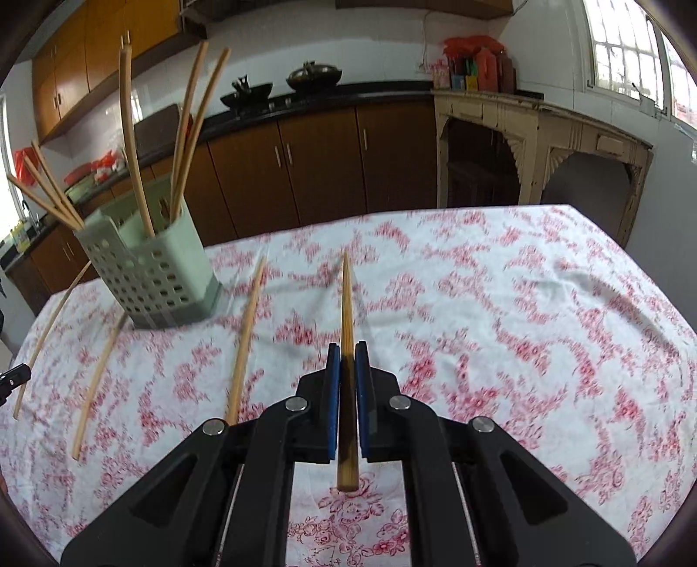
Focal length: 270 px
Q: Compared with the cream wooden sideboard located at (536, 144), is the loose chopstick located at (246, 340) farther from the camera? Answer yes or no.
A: no
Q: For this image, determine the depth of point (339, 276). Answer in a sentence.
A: The depth of point (339, 276) is 282 mm.
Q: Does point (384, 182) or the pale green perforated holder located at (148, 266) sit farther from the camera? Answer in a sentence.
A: Of point (384, 182) and the pale green perforated holder located at (148, 266), the more distant from the viewpoint is point (384, 182).
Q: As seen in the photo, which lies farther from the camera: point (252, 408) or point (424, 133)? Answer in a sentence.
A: In terms of distance to the camera, between point (252, 408) and point (424, 133) the larger belongs to point (424, 133).
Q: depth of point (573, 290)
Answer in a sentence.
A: Looking through the camera, point (573, 290) is about 218 mm away.
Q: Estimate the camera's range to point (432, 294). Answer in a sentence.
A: Seen from the camera, point (432, 294) lies at a depth of 245 mm.
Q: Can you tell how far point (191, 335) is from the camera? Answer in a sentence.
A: The range from the camera to point (191, 335) is 236 mm.
